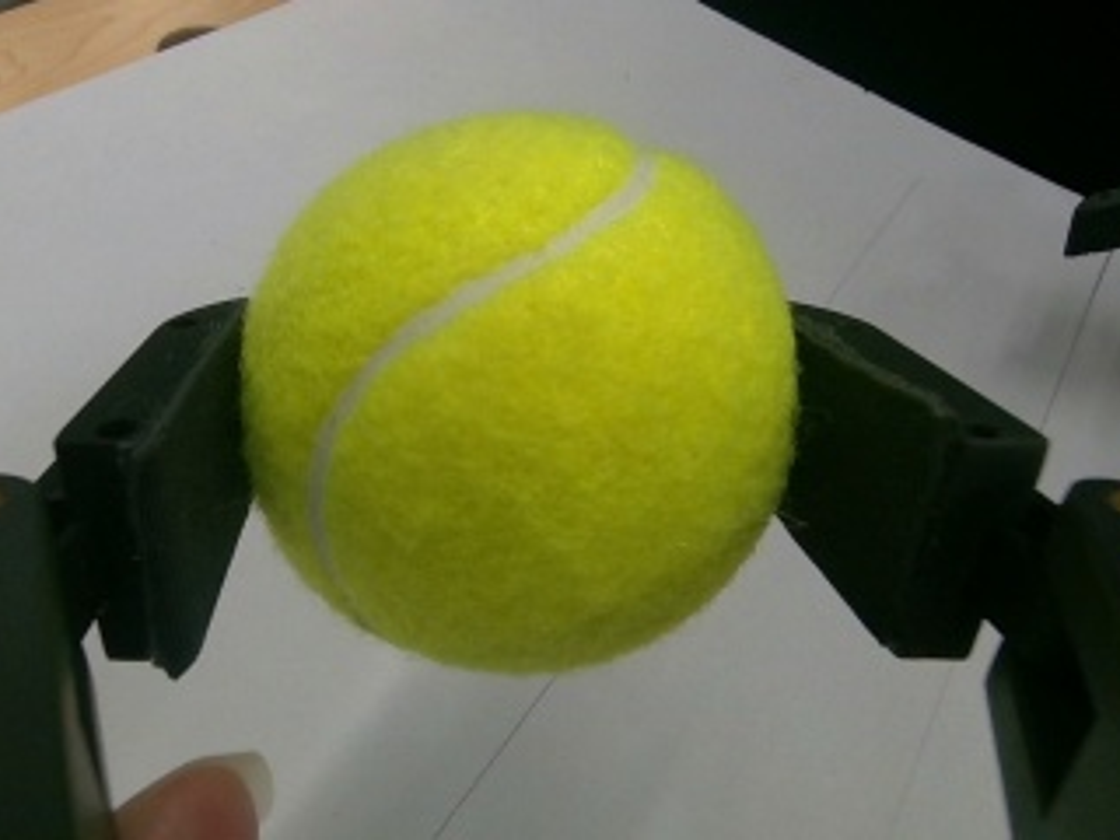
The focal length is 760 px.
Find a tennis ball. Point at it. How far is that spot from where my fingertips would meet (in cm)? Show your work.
Where the fingertips would meet: at (491, 387), depth ~ 10.8 cm
Tennis ball: at (516, 341), depth ~ 7.6 cm
Ahead = object depth - fingertip depth = 7.6 - 10.8 = -3.2 cm
Right of the fingertips ~ 0.1 cm
Down from the fingertips ~ -0.3 cm
Total distance = sqrt(ahead**2 + right**2 + down**2) = sqrt((-3.2)**2 + 0.1**2 + (-0.3)**2) = 3.2 cm
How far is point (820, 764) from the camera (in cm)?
20.7
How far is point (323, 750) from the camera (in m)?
0.187
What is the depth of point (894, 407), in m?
0.084
